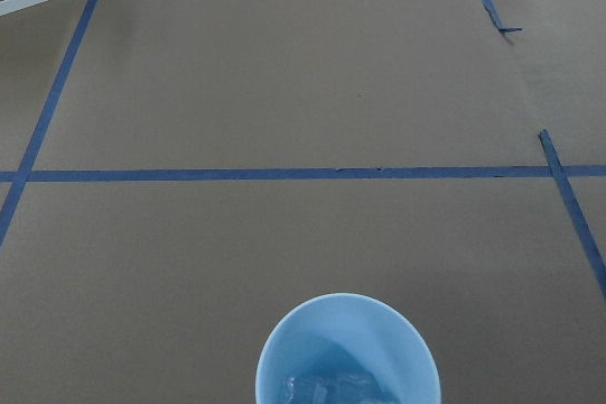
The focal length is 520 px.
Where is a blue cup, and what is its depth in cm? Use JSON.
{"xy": [336, 333], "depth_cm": 26.1}
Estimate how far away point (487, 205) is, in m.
0.373
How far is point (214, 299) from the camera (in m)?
0.326
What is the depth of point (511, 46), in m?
0.486
